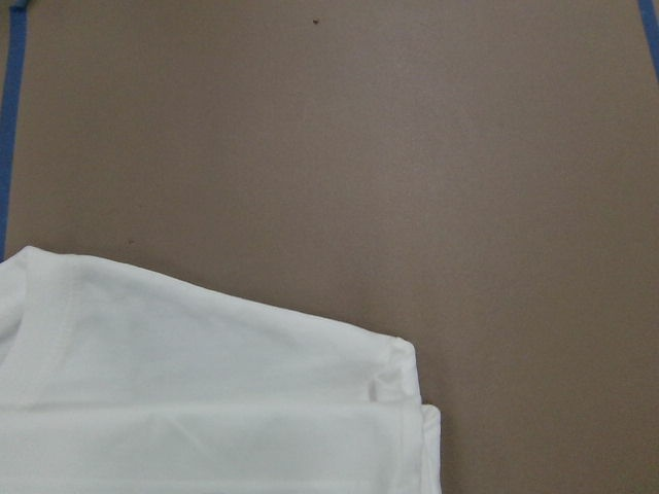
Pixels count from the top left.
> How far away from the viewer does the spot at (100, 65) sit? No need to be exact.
roughly 29 cm
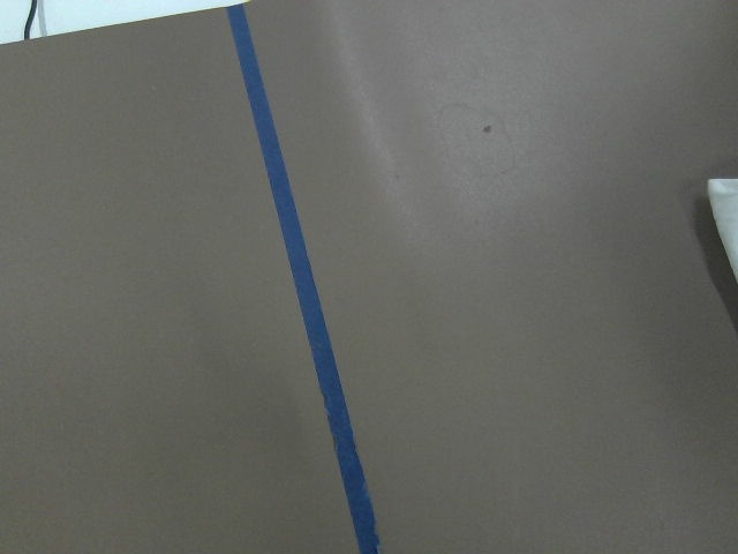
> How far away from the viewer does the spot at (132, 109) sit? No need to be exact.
roughly 30 cm
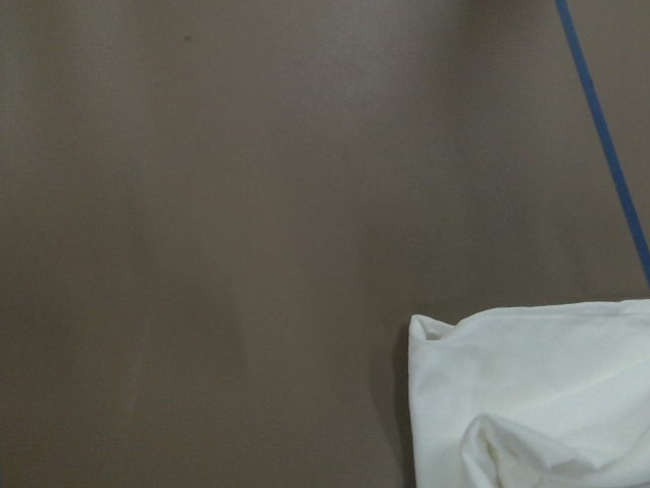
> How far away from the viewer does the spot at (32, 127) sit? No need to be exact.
roughly 26 cm
